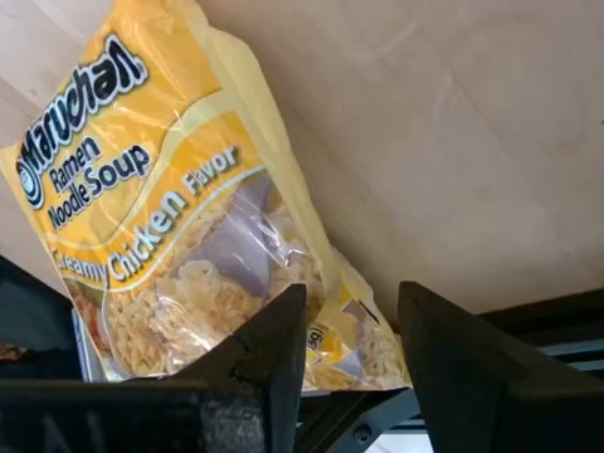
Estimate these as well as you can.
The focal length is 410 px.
how far between the spot at pixel 193,86 and the spot at pixel 469,62
I need it in cm. -> approx 7.4 centimetres
The spot at pixel 128,272 vs the spot at pixel 550,117: how much deeper into the scene is the first, in cm? -> I'd say 3.3 centimetres.
does the camera sit more than 20 centimetres from the spot at pixel 205,81 -> No.
Using depth, how far is the spot at pixel 174,38 from the spot at pixel 205,81, in cm? -> Approximately 1.3 centimetres.
